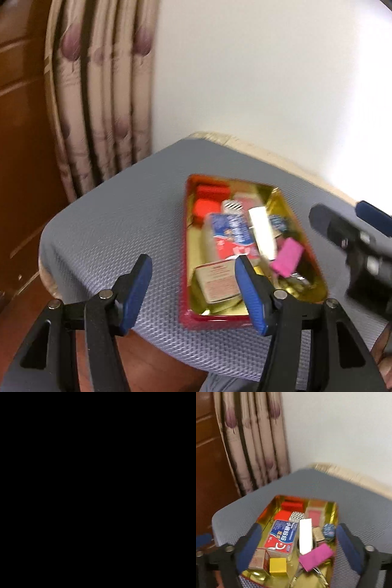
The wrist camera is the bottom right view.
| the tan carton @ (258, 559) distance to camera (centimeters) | 16.6 |
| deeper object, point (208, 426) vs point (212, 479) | point (212, 479) |
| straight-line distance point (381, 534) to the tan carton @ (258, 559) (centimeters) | 30.1 |
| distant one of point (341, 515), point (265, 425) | point (265, 425) |
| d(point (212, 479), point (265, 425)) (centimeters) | 53.4 |
